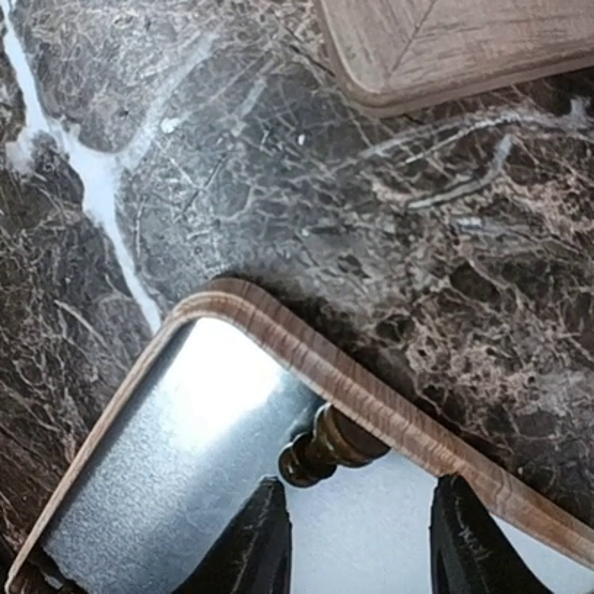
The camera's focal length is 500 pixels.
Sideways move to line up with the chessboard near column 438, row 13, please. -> 1.2 cm right
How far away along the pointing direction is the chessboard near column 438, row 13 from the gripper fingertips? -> ~1.9 cm
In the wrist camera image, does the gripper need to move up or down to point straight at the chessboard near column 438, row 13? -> up
